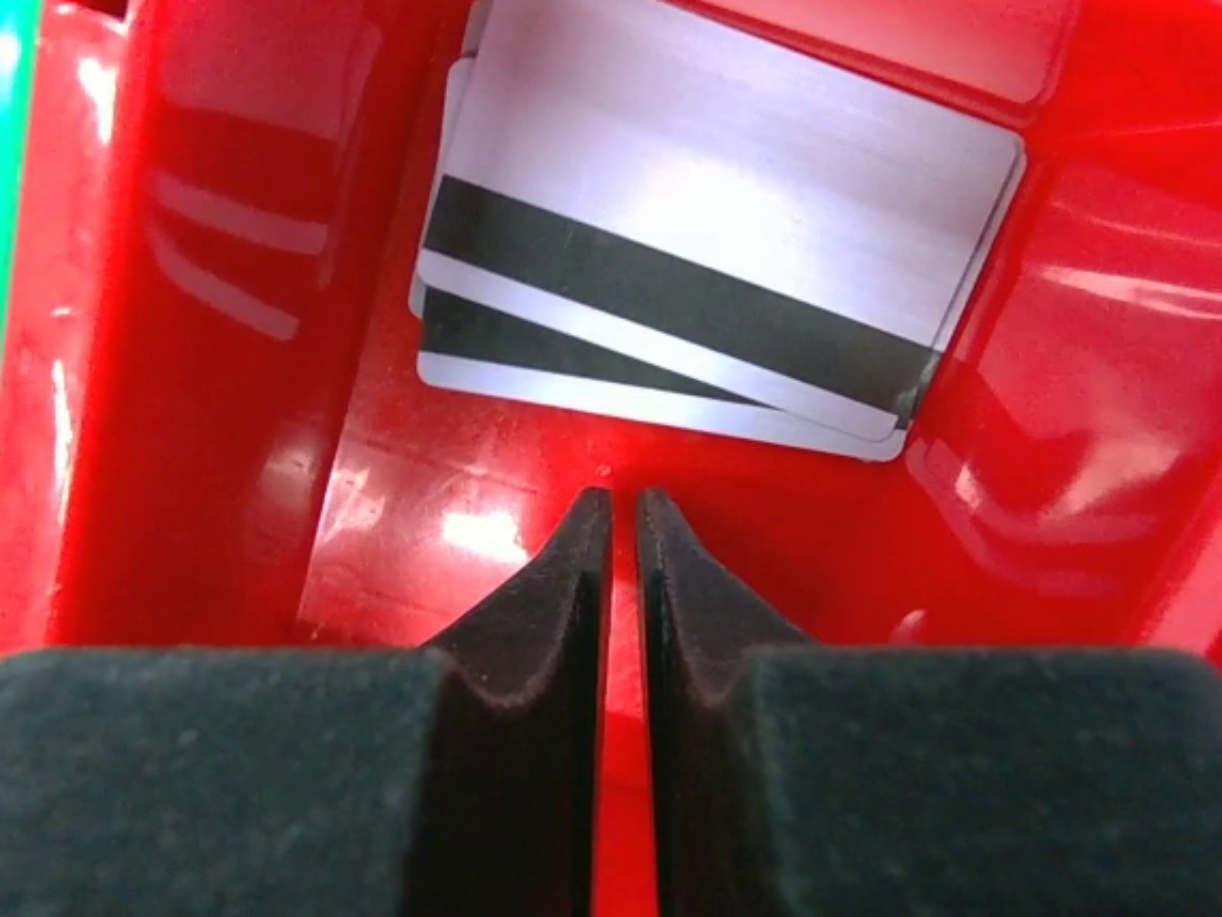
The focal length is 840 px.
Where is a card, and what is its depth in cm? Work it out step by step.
Position in the image: (674, 191)
Edges: (460, 113), (969, 294)
Size in the image = √((969 - 460)² + (294 - 113)²) = 540 px
Real size ≈ 8.9 cm
Depth = focal length × real size / size in the image = 840 × 8.9 / 540 = 13.8 cm
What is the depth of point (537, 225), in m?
0.141
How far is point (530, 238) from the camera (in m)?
0.141
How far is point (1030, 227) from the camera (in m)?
0.133
